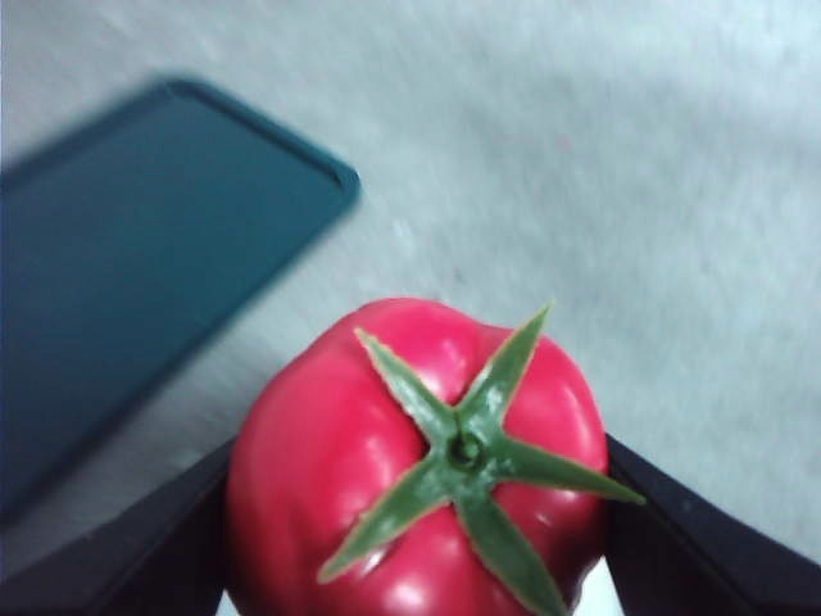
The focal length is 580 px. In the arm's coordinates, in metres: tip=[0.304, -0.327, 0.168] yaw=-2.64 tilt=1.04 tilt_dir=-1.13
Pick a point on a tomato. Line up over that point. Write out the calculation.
Tomato: at (368, 510)
Going straight down, the gripper lands at: (425, 448)
Gap right in the image ~ -0.012 m
Gap up in the image ~ -0.026 m
Image right, in the arm's axes = (cos(yaw), sin(yaw)) = (cos(-2.64), sin(-2.64)) = (-0.877, -0.481)
Image up, in the arm's axes = (-sin(yaw), cos(yaw)) = (0.481, -0.877)
Move = gap right * image right + gap up * image up = -0.012 * (-0.877, -0.481) + (-0.026) * (0.481, -0.877) = (-0.002, 0.029) m
New position = tip + move = (0.304, -0.327) + (-0.002, 0.029) = (0.302, -0.298) m
Length of the move = sqrt((-0.002)**2 + 0.029**2) = 0.029 m
Lined up already (within 0.02 m)? 0.029 >= 0.02, so no
